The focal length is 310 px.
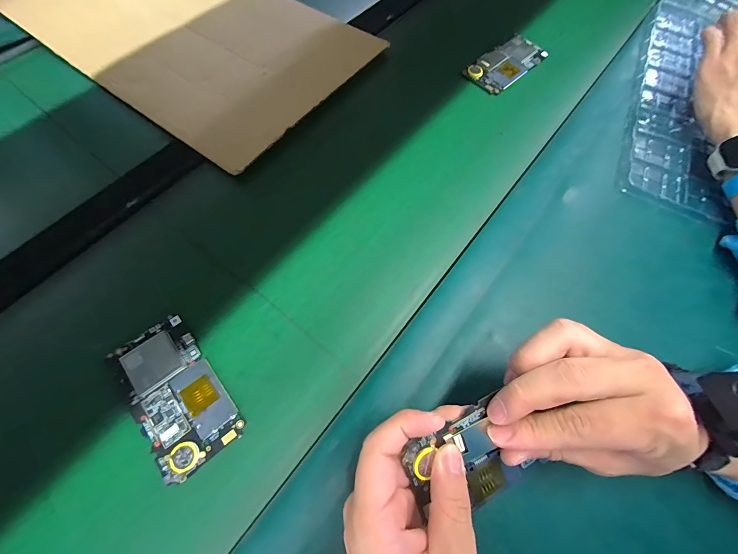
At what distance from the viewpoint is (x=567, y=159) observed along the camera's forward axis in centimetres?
36.2

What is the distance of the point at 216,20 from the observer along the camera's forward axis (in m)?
0.460

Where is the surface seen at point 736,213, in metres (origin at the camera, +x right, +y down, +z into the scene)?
(0.401, -0.069, 0.340)

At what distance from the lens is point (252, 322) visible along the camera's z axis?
0.945 ft

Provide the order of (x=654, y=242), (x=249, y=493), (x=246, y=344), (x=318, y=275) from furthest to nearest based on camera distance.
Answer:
(x=654, y=242)
(x=318, y=275)
(x=246, y=344)
(x=249, y=493)

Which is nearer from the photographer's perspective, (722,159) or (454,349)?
(454,349)

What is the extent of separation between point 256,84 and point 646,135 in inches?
19.62

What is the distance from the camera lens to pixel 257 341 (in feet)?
0.919

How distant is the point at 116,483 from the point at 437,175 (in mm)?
404

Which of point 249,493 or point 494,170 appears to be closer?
point 249,493

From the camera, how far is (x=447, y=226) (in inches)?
12.83

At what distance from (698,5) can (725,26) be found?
265 millimetres

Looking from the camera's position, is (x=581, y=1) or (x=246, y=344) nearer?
(x=246, y=344)

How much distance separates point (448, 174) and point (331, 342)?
231 mm

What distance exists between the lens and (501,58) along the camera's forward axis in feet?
1.449

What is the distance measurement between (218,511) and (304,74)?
1.553 feet

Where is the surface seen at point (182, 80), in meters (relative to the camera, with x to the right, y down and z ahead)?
(-0.244, -0.256, 0.408)

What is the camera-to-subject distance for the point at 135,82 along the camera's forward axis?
0.405m

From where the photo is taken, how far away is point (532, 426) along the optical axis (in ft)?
0.604

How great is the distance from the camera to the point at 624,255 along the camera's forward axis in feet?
1.092

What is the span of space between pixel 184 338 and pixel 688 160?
0.586 m

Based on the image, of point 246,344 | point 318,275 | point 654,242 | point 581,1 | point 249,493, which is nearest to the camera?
point 249,493

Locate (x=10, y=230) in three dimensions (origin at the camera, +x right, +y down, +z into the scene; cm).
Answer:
(-45.6, -5.9, 39.7)
